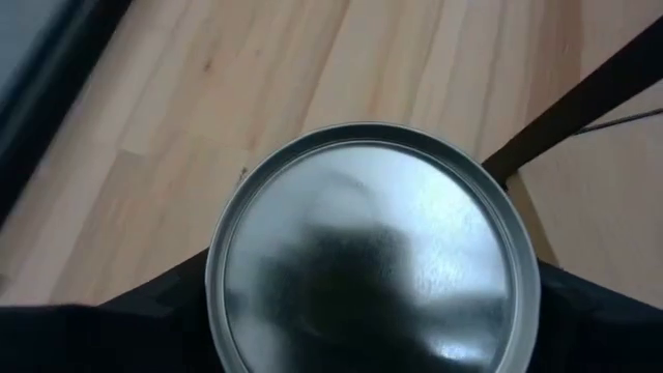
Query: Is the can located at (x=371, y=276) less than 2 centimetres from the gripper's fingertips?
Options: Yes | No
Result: No
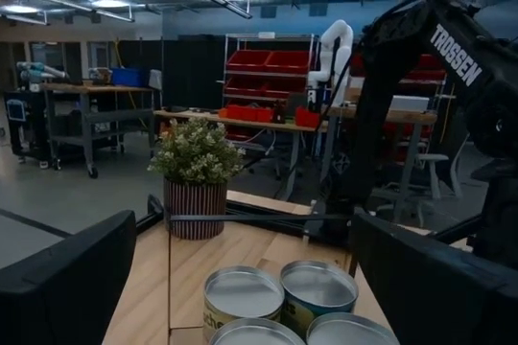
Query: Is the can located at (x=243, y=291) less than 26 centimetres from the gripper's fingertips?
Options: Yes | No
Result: Yes
